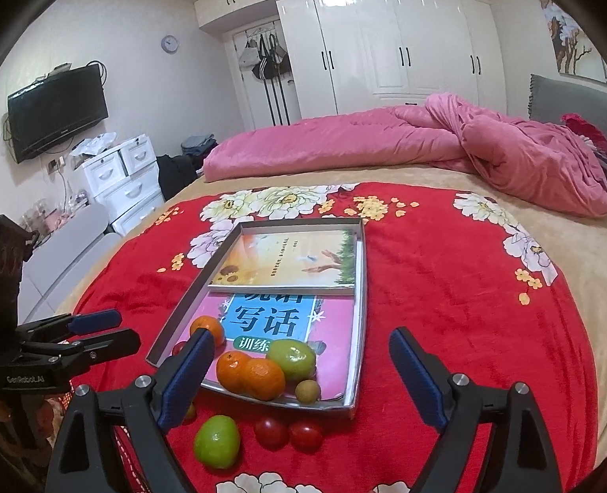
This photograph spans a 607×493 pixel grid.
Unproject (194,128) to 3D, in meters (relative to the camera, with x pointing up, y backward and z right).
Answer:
(1.292, -2.210, -1.169)

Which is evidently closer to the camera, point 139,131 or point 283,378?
point 283,378

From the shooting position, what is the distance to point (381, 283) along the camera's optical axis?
0.968 ft

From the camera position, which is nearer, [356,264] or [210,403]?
[210,403]

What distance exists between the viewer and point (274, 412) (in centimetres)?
17.3

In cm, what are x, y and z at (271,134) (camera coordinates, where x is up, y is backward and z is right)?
(43.3, -85.5, -12.1)

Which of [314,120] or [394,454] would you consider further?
[314,120]

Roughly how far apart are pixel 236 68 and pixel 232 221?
3.372 meters

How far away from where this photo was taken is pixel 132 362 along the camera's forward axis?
0.235 metres

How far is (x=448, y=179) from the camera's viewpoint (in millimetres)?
553

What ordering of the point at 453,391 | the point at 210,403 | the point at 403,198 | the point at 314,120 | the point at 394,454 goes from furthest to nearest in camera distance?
the point at 314,120, the point at 403,198, the point at 210,403, the point at 394,454, the point at 453,391

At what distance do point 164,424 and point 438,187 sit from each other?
629mm

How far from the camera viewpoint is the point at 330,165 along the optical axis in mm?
715

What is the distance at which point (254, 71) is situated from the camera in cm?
264.9

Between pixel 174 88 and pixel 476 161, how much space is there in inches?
102.61

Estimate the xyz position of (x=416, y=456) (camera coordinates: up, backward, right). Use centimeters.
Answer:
(-16.4, -12.1, 9.1)

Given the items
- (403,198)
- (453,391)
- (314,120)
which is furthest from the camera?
(314,120)

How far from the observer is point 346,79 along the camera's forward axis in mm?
2077

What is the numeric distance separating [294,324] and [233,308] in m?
0.089

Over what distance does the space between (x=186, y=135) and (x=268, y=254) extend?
2392 millimetres

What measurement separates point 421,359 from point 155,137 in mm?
2386

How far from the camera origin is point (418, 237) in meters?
0.349

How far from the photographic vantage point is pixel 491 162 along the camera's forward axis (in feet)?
1.476
